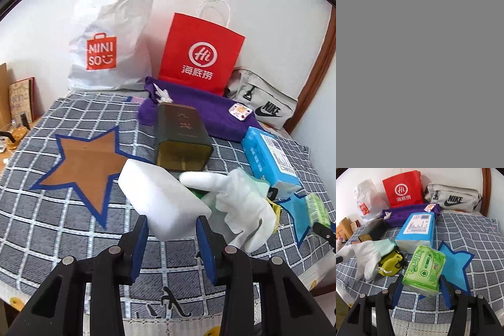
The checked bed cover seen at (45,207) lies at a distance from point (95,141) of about 143 mm.
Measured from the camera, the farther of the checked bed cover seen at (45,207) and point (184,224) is the checked bed cover seen at (45,207).
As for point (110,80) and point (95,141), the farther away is point (110,80).
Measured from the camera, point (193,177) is 182 mm away.
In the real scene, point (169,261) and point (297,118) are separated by 922 mm, point to point.
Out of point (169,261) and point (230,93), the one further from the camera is point (230,93).
